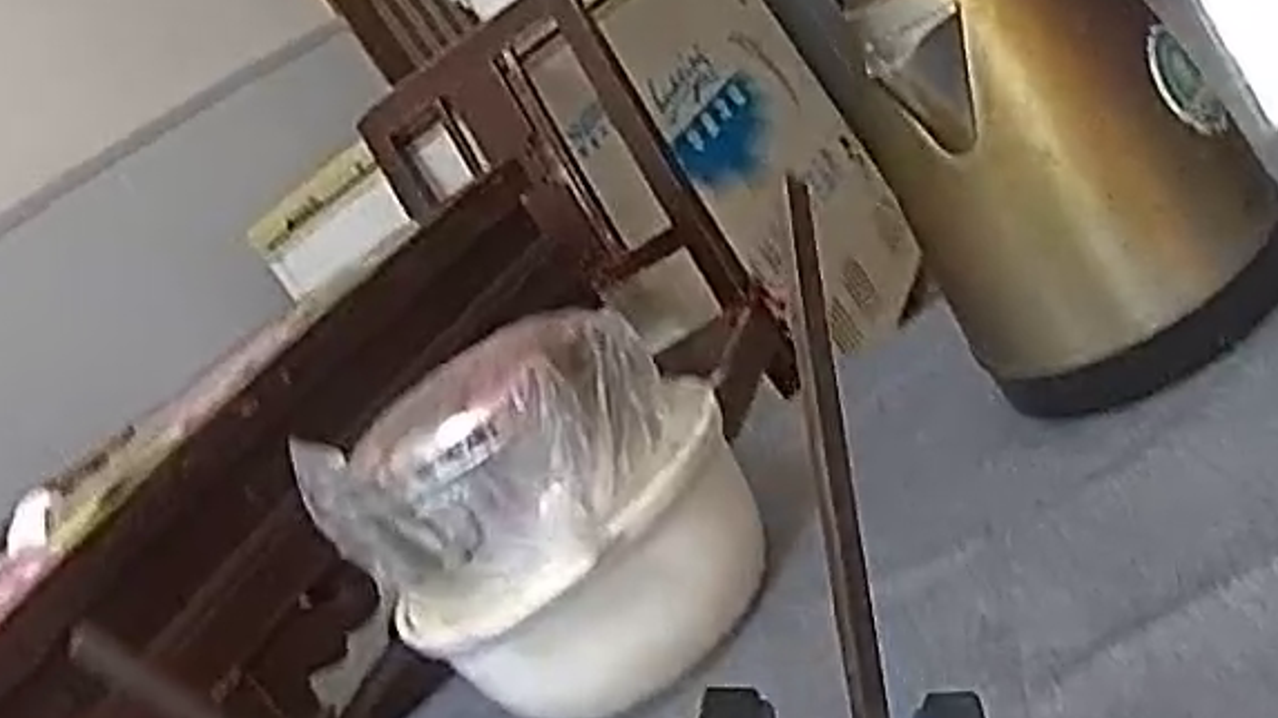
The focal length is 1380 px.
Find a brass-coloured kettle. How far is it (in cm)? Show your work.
Location: (1100, 217)
Opposite edges: (899, 199), (1184, 47)
Size in pixels = √((1184 − 899)² + (199 − 47)²) = 323 px
Actual size ≈ 13.5 cm
Distance from the camera = focal length × actual size / size in pixels = 1380 × 13.5 / 323 = 57.7 cm
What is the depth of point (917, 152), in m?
0.559
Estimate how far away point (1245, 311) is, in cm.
55.1
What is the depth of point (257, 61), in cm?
233.2
